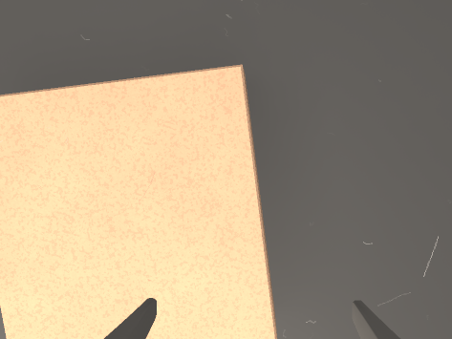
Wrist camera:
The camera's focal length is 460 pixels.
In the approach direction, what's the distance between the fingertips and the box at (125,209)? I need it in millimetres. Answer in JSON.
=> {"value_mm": 41}
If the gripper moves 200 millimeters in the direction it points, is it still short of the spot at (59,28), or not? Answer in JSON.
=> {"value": false}
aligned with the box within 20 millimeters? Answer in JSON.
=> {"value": false}
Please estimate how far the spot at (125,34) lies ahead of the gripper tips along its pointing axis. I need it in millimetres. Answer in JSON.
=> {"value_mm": 78}
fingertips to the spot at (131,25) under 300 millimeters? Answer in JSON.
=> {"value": true}
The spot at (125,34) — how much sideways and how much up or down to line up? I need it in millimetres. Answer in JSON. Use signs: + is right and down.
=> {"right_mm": -59, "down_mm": -99}
